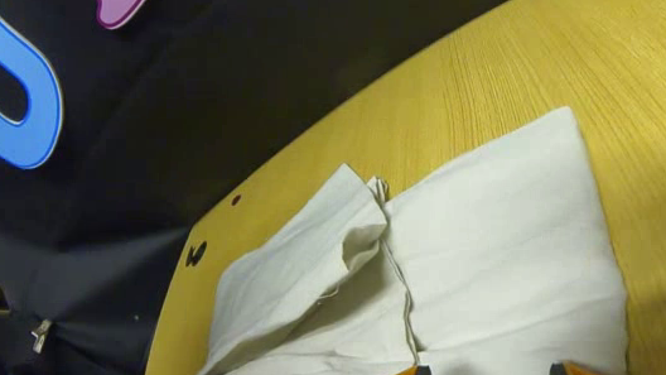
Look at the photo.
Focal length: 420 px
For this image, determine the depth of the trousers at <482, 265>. 8.2 in
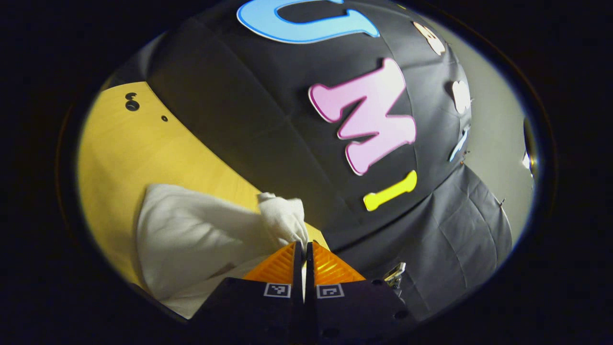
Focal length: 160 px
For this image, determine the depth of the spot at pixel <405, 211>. 31.6 in
